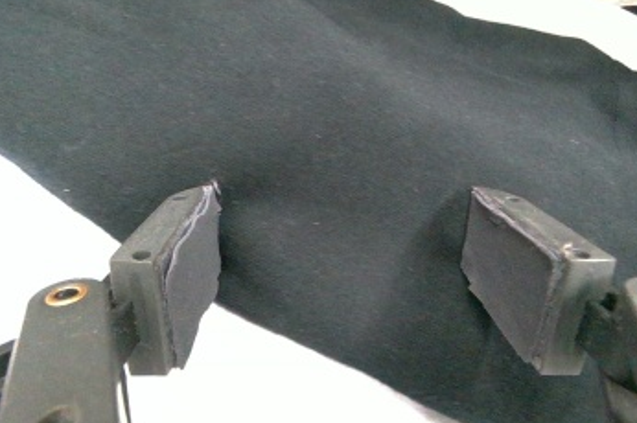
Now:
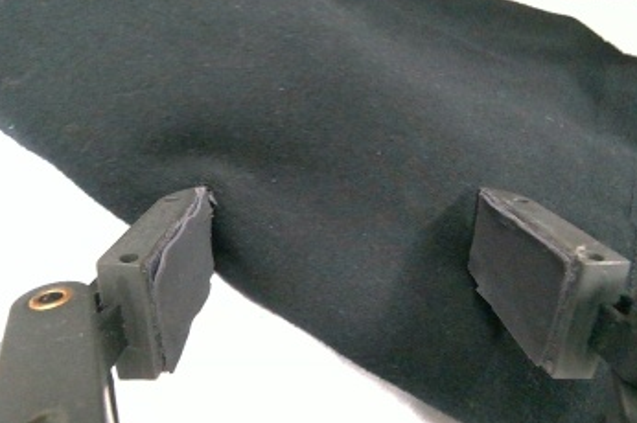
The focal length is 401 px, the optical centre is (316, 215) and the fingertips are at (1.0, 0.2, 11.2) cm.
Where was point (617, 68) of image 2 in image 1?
[628, 85]
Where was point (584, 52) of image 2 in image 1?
[594, 71]
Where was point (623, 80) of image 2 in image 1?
[635, 96]
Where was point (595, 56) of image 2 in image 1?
[605, 74]
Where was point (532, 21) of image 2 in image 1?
[541, 44]
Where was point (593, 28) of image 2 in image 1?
[601, 49]
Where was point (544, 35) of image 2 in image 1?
[553, 57]
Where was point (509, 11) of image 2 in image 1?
[517, 36]
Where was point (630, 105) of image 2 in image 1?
out of view
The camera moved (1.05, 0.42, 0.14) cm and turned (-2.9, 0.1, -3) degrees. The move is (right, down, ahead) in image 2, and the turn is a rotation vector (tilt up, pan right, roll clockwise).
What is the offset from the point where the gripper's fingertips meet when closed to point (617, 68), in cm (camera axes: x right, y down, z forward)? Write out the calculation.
Same point in image 1: (628, 85)
Lens distortion: small
With the camera's turn undone = (628, 85) rotated by (2.9, -0.1, 3) degrees = (639, 79)
Shift in x = 639 - 617 = 22 px
Pixels from centre = 639 - 316 = 323 px
Depth = (focal length × move right - pixels from centre × move ahead) / shift = (401 × 1.05 - 323 × 0.14) / 22 = (421.05 - 45.22) / 22 = 375.83 / 22 = 17.1 cm
Right of the camera ≈ 13.0 cm
Down from the camera ≈ -6.3 cm
From the fingertips = (right, down, depth) - fingertips = (13.0, -6.3, 17.1) - (1.0, 0.2, 11.2) = (12.0, -6.5, 5.9) cm
Between the fingers? no
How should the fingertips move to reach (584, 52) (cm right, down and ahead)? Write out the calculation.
Same point in image 1: (594, 71)
Lens distortion: small
With the camera's turn undone = (594, 71) rotated by (2.9, -0.1, 3) degrees = (606, 63)
Shift in x = 606 - 584 = 22 px
Pixels from centre = 606 - 316 = 290 px
Depth = (focal length × move right - pixels from centre × move ahead) / shift = (401 × 1.05 - 290 × 0.14) / 22 = (421.05 - 40.6) / 22 = 380.45 / 22 = 17.3 cm
Right of the camera ≈ 11.7 cm
Down from the camera ≈ -7.1 cm
From the fingertips = (right, down, depth) - fingertips = (11.7, -7.1, 17.3) - (1.0, 0.2, 11.2) = (10.7, -7.3, 6.1) cm
Between the fingers? no
